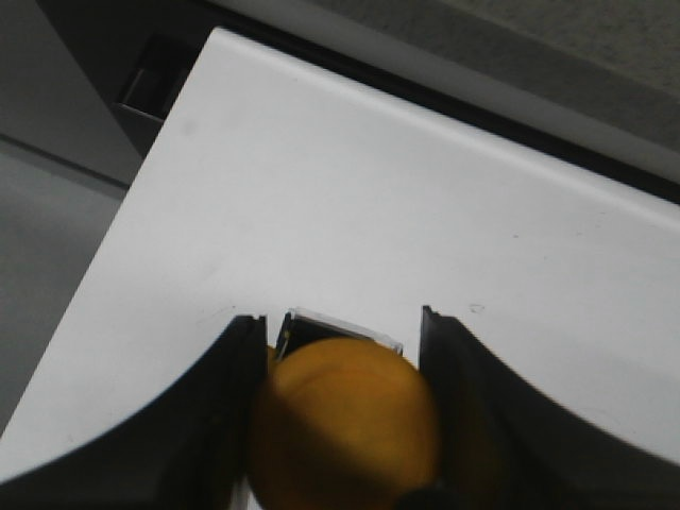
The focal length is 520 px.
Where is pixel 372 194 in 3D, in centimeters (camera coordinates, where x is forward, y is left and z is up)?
(34.3, -2.1, 2.4)

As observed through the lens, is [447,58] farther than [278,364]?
Yes

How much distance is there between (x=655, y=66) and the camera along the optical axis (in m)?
0.268

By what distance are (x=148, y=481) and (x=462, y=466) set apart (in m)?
0.056

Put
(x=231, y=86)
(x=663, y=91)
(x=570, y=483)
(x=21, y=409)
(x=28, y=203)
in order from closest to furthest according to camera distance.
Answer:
(x=570, y=483) < (x=663, y=91) < (x=21, y=409) < (x=231, y=86) < (x=28, y=203)

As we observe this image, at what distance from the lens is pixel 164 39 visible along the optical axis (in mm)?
421

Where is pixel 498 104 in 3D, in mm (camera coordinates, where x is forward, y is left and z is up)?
(338, -102, 82)

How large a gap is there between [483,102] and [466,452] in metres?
0.289

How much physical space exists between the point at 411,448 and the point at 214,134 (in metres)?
0.283

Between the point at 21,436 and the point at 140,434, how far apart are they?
0.904 feet

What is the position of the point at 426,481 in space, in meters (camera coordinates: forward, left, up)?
(0.100, -0.016, -0.048)

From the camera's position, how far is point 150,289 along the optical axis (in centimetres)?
31.5

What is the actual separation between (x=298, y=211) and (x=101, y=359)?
0.144 m

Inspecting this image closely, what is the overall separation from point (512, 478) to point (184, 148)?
30.8 cm

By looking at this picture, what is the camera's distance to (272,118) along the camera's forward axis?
0.350 metres

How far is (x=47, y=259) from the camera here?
1122mm

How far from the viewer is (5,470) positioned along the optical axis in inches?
11.20

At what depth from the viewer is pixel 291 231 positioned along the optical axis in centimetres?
33.2

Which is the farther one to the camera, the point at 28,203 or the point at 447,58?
the point at 28,203

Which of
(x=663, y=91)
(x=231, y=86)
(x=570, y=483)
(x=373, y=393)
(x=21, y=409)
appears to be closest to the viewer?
(x=570, y=483)

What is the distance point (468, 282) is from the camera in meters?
0.333

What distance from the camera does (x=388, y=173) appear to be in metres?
0.347

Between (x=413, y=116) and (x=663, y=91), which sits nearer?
(x=663, y=91)
